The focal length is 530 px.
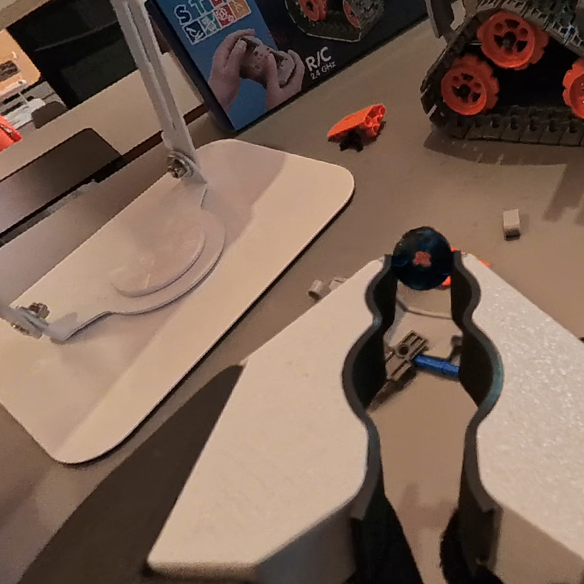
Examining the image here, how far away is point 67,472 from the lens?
28.5 cm

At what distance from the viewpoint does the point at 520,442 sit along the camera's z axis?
0.07m

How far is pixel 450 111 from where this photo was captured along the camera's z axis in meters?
0.33

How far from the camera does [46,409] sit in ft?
1.04

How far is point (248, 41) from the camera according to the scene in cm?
41.1

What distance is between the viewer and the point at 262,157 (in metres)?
0.40

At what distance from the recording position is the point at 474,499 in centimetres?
6.6

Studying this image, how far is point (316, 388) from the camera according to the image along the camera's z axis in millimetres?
90

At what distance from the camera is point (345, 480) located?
7.2 cm
